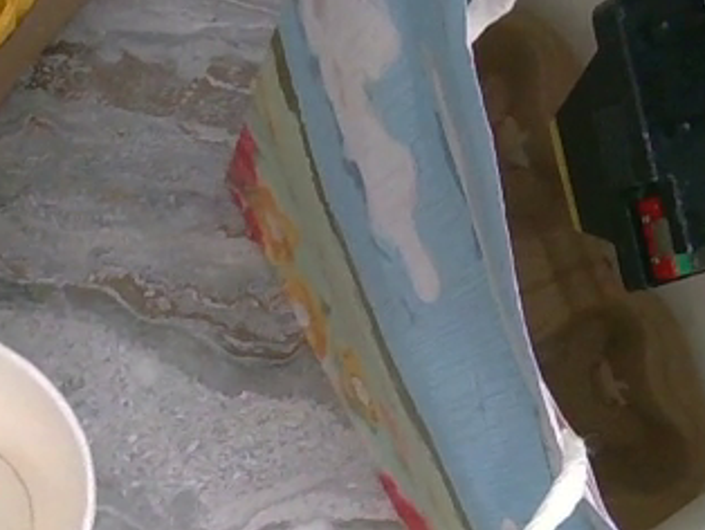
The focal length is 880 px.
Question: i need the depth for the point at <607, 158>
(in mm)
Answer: The distance from the camera to the point at <607, 158> is 213 mm.

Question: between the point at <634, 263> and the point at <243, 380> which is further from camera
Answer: Between the point at <634, 263> and the point at <243, 380>, the greater distance from the camera belongs to the point at <243, 380>.

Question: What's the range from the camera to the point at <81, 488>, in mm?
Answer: The depth of the point at <81, 488> is 232 mm.

